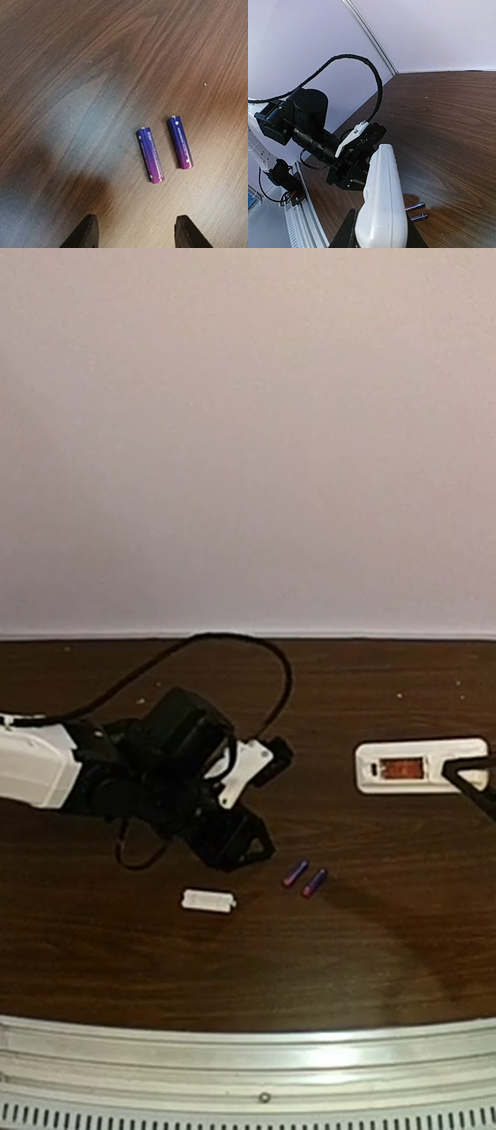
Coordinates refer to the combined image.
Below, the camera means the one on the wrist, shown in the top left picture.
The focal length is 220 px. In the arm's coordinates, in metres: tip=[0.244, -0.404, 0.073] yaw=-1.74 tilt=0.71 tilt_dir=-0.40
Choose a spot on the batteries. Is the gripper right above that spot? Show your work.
Batteries: pixel (150, 155)
Where the gripper would land: (120, 204)
Gap right in the picture ≈ 0.021 m
Gap up in the picture ≈ 0.038 m
Picture right, in the arm's axes = (cos(yaw), sin(yaw)) = (cos(-1.74), sin(-1.74)) = (-0.168, -0.986)
Picture up, in the arm's axes = (-sin(yaw), cos(yaw)) = (0.986, -0.168)
Move = gap right × picture right + gap up × picture up = 0.021 × (-0.168, -0.986) + 0.038 × (0.986, -0.168) = (0.034, -0.027) m
Goal = tip + move = (0.244, -0.404) + (0.034, -0.027) = (0.278, -0.431) m
Length of the move = √(0.034² + (-0.027)²) = 0.043 m
Lined up (within 0.02 m)? 0.043 ≥ 0.02, so no
